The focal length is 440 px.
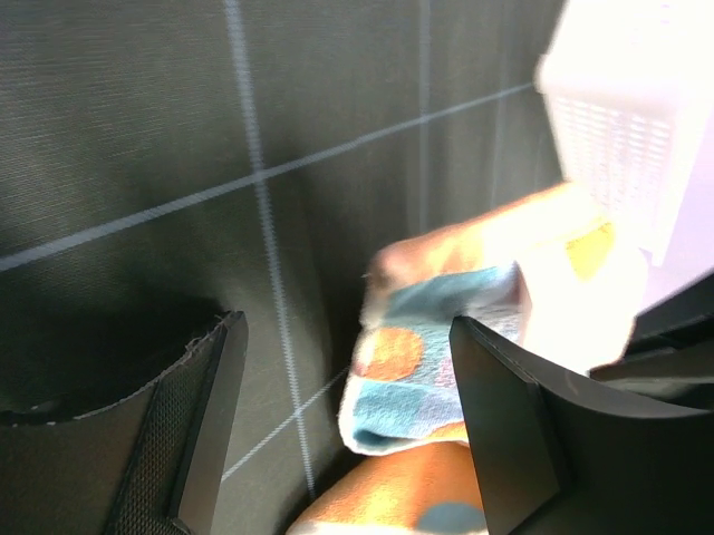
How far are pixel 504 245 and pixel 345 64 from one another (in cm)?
9.6

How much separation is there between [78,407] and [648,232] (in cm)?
49.0

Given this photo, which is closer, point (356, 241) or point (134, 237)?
point (134, 237)

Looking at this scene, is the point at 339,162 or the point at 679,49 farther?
the point at 679,49

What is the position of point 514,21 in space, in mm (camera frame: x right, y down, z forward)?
(102, -162, 283)

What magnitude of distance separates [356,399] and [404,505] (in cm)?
7.8

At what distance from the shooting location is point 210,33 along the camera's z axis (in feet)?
0.40

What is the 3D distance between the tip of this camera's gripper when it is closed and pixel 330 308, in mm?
50

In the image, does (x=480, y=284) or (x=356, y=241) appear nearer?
(x=480, y=284)

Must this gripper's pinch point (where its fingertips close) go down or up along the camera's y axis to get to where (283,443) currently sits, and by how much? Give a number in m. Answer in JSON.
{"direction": "down", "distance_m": 0.059}

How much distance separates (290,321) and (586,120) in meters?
0.29

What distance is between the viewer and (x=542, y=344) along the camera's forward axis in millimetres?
144

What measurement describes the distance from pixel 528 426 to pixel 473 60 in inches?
8.89

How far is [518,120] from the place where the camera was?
0.33 m

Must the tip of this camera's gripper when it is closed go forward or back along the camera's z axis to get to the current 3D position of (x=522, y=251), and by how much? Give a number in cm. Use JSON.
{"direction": "back", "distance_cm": 2.0}

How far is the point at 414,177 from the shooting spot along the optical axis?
0.23 metres

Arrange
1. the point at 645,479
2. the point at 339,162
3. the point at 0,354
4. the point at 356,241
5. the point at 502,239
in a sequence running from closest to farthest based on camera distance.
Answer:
1. the point at 645,479
2. the point at 0,354
3. the point at 502,239
4. the point at 339,162
5. the point at 356,241

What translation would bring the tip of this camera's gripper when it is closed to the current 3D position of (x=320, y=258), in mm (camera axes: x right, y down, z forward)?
(-12, -23, 35)

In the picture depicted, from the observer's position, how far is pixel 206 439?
4.29 inches

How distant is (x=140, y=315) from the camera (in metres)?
0.13

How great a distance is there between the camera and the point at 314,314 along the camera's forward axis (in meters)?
0.19

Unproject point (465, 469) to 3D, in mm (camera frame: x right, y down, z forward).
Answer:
(58, 108, 235)

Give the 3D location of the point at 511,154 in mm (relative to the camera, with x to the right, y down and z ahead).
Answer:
(119, -89, 337)

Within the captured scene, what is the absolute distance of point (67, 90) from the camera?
0.10 meters

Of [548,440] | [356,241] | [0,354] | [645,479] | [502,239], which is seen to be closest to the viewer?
[645,479]

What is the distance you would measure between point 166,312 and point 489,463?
10.0cm

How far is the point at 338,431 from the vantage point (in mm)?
230
